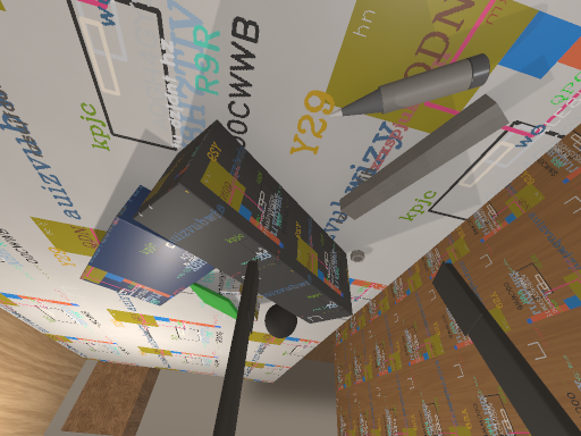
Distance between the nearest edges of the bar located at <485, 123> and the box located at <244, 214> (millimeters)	40 mm
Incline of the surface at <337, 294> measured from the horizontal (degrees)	89 degrees
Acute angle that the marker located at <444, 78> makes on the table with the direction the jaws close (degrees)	20 degrees
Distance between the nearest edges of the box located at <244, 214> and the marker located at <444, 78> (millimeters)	78 mm
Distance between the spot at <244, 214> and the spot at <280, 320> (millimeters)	293 mm
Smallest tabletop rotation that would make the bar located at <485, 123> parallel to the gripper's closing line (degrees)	52 degrees
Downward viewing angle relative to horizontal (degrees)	43 degrees
